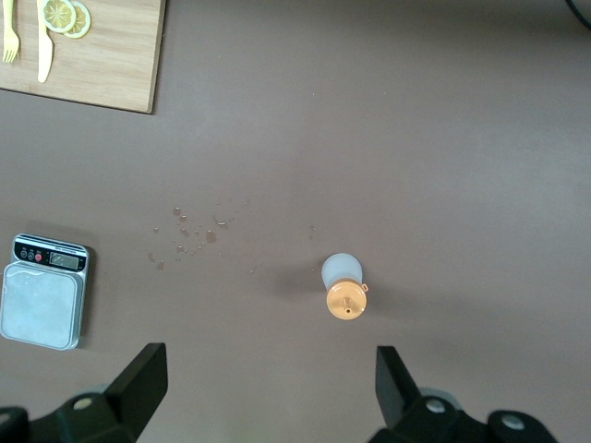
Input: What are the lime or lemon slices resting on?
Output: They are on the light wooden board, next to the knife.
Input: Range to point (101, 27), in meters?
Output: I'd estimate 0.603 m.
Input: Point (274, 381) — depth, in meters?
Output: Around 0.667 m.
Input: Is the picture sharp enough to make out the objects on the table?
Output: Yes, the objects are clear and easy to make out.
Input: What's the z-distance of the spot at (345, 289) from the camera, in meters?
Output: Roughly 0.473 m.
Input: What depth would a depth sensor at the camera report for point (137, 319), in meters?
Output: That's 0.675 m.
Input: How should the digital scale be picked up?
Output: Grip it gently by its sides and keep it level, without pressing on the weighing plate.
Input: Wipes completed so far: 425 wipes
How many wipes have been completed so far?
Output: 425 wipes
